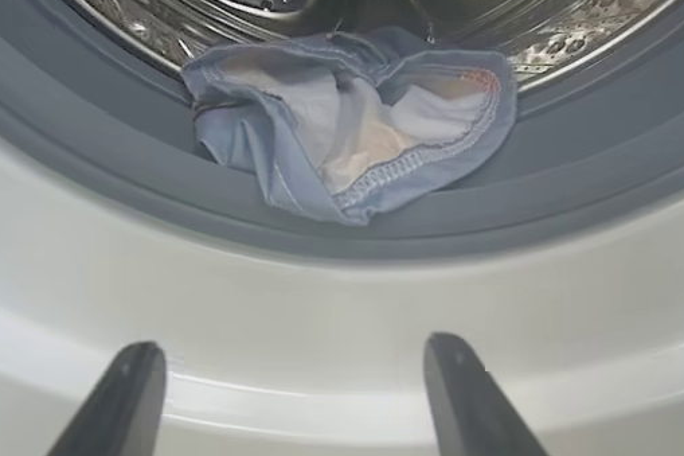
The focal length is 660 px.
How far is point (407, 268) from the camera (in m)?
0.223
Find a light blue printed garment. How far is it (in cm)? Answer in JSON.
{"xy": [358, 116], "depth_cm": 21.8}
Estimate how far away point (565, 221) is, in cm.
20.9
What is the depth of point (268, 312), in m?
0.236
